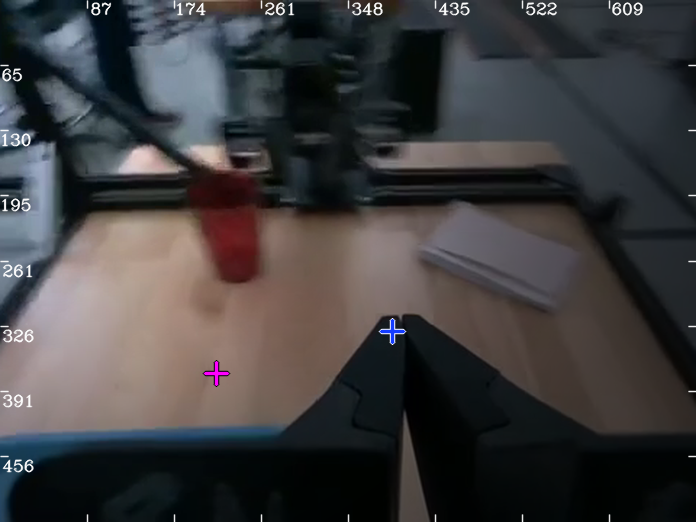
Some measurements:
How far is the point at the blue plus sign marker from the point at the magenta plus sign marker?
Roughly 429 millimeters in a straight line.

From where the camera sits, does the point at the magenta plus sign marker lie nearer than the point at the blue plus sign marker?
no

